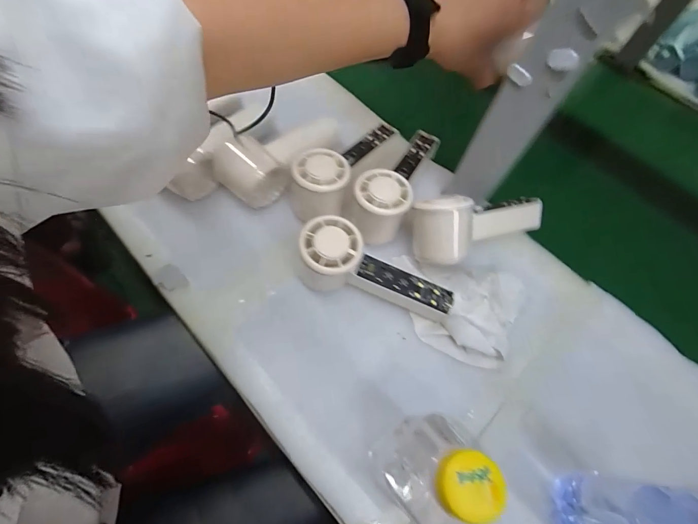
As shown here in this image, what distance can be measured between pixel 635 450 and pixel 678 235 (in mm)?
333

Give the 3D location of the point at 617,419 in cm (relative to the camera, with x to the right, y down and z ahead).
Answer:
(23.2, 13.6, 30.1)

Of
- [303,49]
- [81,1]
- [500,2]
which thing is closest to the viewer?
[81,1]

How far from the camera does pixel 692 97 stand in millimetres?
556

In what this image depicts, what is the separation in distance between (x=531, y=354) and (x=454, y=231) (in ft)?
0.466

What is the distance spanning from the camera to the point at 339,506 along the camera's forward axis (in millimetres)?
272

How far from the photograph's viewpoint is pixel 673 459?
0.919 ft

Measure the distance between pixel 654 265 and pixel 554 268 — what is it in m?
0.239

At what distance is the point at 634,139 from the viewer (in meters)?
0.618

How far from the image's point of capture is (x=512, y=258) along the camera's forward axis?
36.5 cm

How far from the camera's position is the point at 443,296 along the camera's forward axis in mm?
321

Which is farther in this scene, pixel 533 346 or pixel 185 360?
pixel 185 360

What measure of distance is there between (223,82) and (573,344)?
382mm

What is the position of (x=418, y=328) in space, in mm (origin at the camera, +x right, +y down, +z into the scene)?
(67, 64, 337)

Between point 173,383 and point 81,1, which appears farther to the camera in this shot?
point 173,383

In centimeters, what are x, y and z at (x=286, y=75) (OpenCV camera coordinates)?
(-5.0, -14.8, 27.8)

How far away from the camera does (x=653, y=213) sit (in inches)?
18.68

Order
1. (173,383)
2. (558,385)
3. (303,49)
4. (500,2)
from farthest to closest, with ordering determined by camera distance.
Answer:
(173,383) → (558,385) → (500,2) → (303,49)

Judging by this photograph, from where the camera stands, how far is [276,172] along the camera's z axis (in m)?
0.349

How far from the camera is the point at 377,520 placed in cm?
26.7

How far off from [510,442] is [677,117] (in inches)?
24.63

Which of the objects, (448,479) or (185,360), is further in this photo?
(185,360)

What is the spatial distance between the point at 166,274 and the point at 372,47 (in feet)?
0.905
